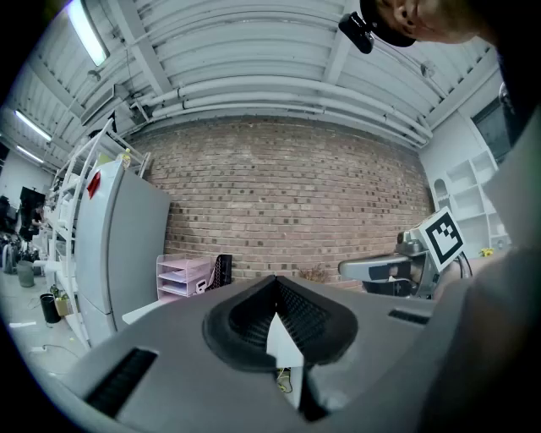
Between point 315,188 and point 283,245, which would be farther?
point 315,188

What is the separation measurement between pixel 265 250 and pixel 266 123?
4.224 ft

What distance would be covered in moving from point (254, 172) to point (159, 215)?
33.23 inches

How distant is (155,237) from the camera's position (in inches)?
29.20

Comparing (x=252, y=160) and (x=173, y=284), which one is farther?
(x=252, y=160)

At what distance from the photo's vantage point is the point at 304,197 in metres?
1.045

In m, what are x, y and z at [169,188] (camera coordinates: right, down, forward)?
(-0.974, -0.245, 1.016)

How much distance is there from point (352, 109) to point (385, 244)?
1.497 m

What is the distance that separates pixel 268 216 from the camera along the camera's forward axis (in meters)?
0.998

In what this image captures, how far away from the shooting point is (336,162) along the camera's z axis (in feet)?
3.745

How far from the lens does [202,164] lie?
1.079 metres

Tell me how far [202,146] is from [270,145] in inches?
27.61

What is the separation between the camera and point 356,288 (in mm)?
887

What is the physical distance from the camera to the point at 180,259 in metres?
0.828

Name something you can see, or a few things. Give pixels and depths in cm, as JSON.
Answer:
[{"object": "file holder", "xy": [223, 271], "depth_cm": 85.7}]

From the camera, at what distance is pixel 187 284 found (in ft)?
1.874

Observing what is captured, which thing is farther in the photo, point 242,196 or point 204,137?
point 204,137

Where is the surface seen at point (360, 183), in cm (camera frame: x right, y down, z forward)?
(88.8, -30.7, 110.8)
